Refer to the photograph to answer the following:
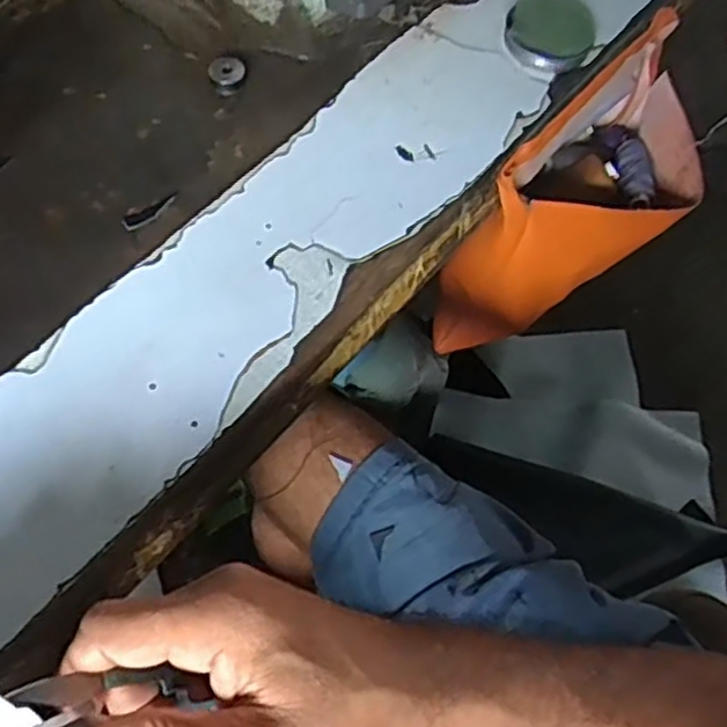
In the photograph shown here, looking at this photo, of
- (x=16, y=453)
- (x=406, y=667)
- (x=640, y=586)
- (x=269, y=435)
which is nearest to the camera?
(x=406, y=667)

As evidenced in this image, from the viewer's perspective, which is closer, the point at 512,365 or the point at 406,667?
the point at 406,667

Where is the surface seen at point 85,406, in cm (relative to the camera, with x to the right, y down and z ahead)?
(-12.8, 2.0, 36.9)

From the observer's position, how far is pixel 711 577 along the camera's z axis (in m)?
1.090

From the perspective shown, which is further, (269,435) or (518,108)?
(518,108)

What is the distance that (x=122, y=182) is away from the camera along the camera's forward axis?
435 millimetres

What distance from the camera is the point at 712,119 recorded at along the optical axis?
168.7 centimetres

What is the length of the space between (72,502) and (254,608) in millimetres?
121

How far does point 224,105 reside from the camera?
0.469 meters

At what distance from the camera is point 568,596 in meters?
0.506

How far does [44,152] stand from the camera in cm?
43.9

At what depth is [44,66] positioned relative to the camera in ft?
1.541

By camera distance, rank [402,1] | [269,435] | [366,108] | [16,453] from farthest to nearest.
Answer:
1. [402,1]
2. [366,108]
3. [269,435]
4. [16,453]

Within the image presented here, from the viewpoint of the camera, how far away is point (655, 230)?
0.506 metres

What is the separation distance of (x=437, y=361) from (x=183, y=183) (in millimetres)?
286

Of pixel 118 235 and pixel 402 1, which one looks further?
pixel 402 1

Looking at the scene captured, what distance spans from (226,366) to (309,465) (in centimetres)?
19.2

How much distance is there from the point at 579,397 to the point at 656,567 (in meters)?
0.262

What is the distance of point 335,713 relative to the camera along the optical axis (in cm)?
26.6

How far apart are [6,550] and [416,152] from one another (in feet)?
0.955

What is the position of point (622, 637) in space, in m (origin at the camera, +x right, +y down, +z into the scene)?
(0.166, 0.176, 0.504)

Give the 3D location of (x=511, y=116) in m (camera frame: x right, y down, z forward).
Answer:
(0.087, -0.146, 0.469)

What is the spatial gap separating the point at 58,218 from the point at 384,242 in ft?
0.562
